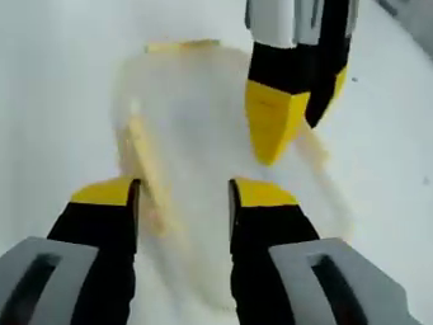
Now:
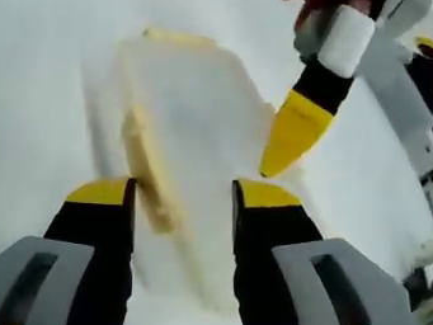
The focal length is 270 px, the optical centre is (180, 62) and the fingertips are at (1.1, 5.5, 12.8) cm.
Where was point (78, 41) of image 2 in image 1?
[95, 69]
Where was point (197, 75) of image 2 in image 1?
[196, 83]
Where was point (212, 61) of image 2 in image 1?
[215, 62]
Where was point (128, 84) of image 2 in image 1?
[126, 100]
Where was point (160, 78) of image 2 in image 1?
[158, 88]
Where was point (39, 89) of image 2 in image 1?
[64, 119]
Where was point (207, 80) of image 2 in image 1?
[208, 86]
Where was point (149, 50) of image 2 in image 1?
[147, 64]
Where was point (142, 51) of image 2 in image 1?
[141, 67]
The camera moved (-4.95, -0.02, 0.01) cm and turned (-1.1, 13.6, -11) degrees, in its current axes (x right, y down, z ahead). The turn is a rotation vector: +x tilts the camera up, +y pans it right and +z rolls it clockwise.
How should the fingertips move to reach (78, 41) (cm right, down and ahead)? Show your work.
Match in image 1: (95, 69)
Lens distortion: small
Without the rotation = (95, 69) rotated by (1.1, -13.6, 11) degrees = (18, 39)
Disparity in x = 18 − 78 = -60 px
Pixels from centre = 18 − 180 = -162 px
Depth = (focal length × move right − pixels from centre × move ahead) ÷ disparity = (270 × (-4.95) − (-162) × 0.01) ÷ (-60) = (-1336.5 − (-1.62)) ÷ (-60) = -1334.88 ÷ (-60) = 22.2 cm
Right of the camera ≈ -9.0 cm
Down from the camera ≈ -1.9 cm
Offset = (right, down, depth) − fingertips = (-9.0, -1.9, 22.2) − (1.1, 5.5, 12.8) = (-10.1, -7.4, 9.4) cm
Would the fingertips close on that exact spot? no
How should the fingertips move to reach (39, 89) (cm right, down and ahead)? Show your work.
Match in image 1: (64, 119)
Lens distortion: large, but it has little effect on this depth
Without the rotation = (64, 119) rotated by (1.1, -13.6, 11) degrees = (-32, 89)
Disparity in x = -32 − 39 = -71 px
Pixels from centre = -32 − 180 = -212 px
Depth = (focal length × move right − pixels from centre × move ahead) ÷ disparity = (270 × (-4.95) − (-212) × 0.01) ÷ (-71) = (-1336.5 − (-2.12)) ÷ (-71) = -1334.38 ÷ (-71) = 18.8 cm
Right of the camera ≈ -10.9 cm
Down from the camera ≈ 2.1 cm
Offset = (right, down, depth) − fingertips = (-10.9, 2.1, 18.8) − (1.1, 5.5, 12.8) = (-12.0, -3.4, 6.0) cm
Would the fingertips close on that exact spot? no
